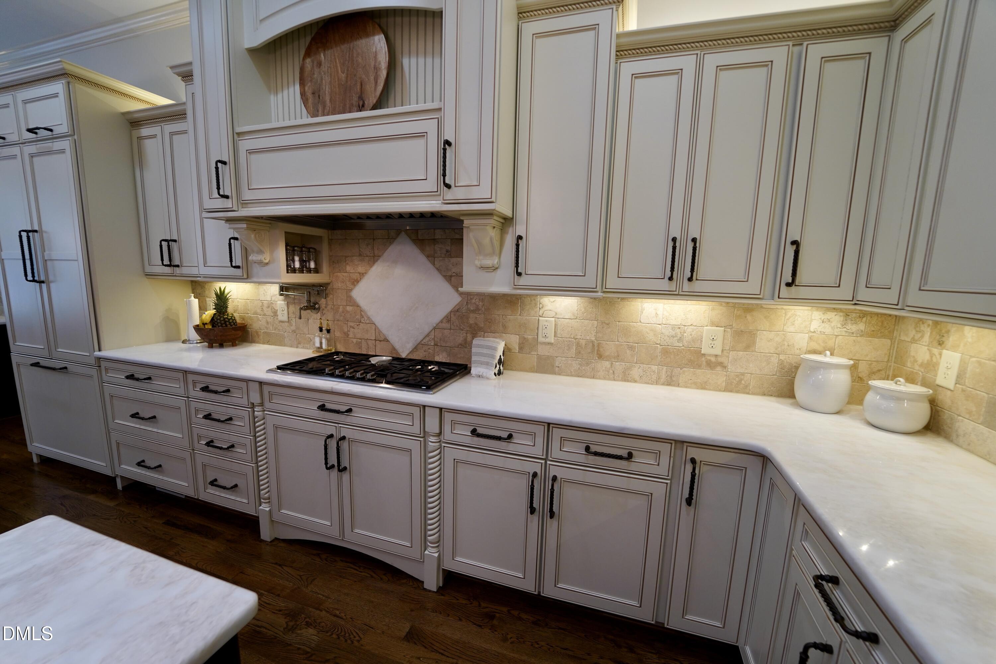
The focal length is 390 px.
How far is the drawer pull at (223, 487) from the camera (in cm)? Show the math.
Opposite edges: (209, 481), (236, 488)
Actual span: about 15.8 cm
Span in the image = sqrt((236 - 209)^2 + (488 - 481)^2) = 28 px
Distance = focal length * actual span / span in the image = 390 * 15.8 / 28 = 220.1 cm
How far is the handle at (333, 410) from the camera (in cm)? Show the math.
Opposite edges: (316, 406), (352, 412)
Actual span: about 16.9 cm
Span in the image = sqrt((352 - 316)^2 + (412 - 406)^2) = 36 px
Distance = focal length * actual span / span in the image = 390 * 16.9 / 36 = 183.1 cm
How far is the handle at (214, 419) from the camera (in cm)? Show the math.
Opposite edges: (202, 415), (232, 420)
Actual span: about 16.4 cm
Span in the image = sqrt((232 - 202)^2 + (420 - 415)^2) = 30 px
Distance = focal length * actual span / span in the image = 390 * 16.4 / 30 = 213.2 cm
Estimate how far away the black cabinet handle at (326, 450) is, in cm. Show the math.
Opposite edges: (328, 434), (330, 469)
Actual span: about 16.9 cm
Span in the image = sqrt((330 - 328)^2 + (469 - 434)^2) = 35 px
Distance = focal length * actual span / span in the image = 390 * 16.9 / 35 = 188.3 cm
